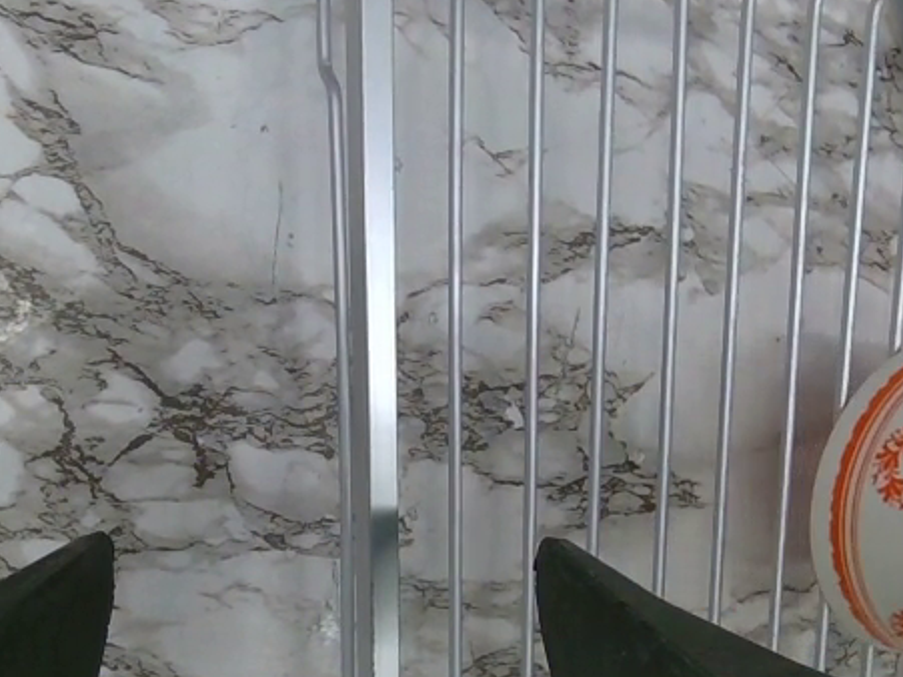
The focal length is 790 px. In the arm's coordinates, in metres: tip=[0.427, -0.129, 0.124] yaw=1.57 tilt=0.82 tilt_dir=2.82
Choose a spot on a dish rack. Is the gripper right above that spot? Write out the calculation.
Dish rack: pixel (839, 31)
Where the gripper would land: (231, 483)
Error right in the image ≈ 0.233 m
Error up in the image ≈ 0.165 m
Image right, in the arm's axes = (cos(yaw), sin(yaw)) = (cos(1.57), sin(1.57)) = (0.001, 1.000)
Image up, in the arm's axes = (-sin(yaw), cos(yaw)) = (-1.000, 0.001)
Move = error right × image right + error up × image up = 0.233 × (0.001, 1.000) + 0.165 × (-1.000, 0.001) = (-0.165, 0.233) m
Target = tip + move = (0.427, -0.129) + (-0.165, 0.233) = (0.262, 0.104) m
Distance to move = √((-0.165)² + 0.233²) = 0.286 m
Lined up (within 0.02 m)? 0.286 ≥ 0.02, so no
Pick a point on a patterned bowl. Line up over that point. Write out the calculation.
Patterned bowl: pixel (901, 527)
Where the gripper would land: (231, 483)
Error right in the image ≈ 0.189 m
Error up in the image ≈ -0.012 m
Image right, in the arm's axes = (cos(yaw), sin(yaw)) = (cos(1.57), sin(1.57)) = (0.001, 1.000)
Image up, in the arm's axes = (-sin(yaw), cos(yaw)) = (-1.000, 0.001)
Move = error right × image right + error up × image up = 0.189 × (0.001, 1.000) + (-0.012) × (-1.000, 0.001) = (0.012, 0.189) m
Target = tip + move = (0.427, -0.129) + (0.012, 0.189) = (0.439, 0.060) m
Distance to move = √(0.012² + 0.189²) = 0.189 m
Lined up to begin with (within 0.02 m)? 0.189 ≥ 0.02, so no
